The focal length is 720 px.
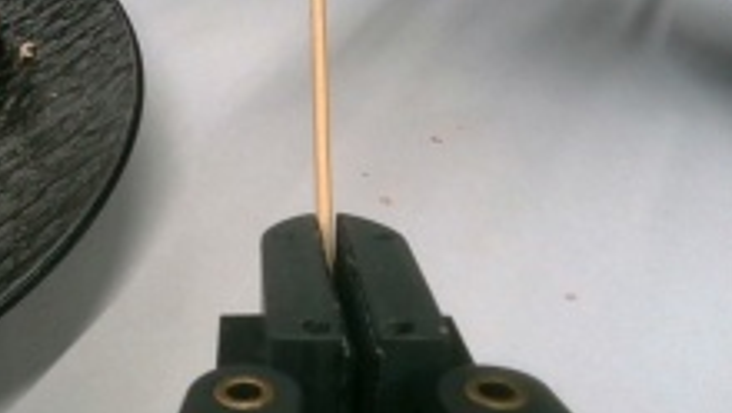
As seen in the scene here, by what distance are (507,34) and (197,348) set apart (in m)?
0.173

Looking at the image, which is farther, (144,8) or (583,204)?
(144,8)

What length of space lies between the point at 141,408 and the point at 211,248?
1.86 inches

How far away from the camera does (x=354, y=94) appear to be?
236mm

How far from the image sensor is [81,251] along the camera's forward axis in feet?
0.566

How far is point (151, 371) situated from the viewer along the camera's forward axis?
0.507 ft

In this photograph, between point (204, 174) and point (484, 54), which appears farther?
point (484, 54)

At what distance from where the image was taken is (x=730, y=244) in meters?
0.219

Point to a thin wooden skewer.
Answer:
(314, 38)

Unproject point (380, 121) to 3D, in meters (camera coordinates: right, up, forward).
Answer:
(0.004, 0.026, 0.228)

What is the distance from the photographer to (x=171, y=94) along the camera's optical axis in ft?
0.720

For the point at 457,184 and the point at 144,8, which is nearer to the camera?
the point at 457,184

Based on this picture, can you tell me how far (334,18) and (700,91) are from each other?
5.06 inches

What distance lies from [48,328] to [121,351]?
1.8cm

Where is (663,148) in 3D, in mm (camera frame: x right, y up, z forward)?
(92, 18, 245)

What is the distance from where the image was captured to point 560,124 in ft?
0.799

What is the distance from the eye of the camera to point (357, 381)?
81mm

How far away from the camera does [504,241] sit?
0.667 ft
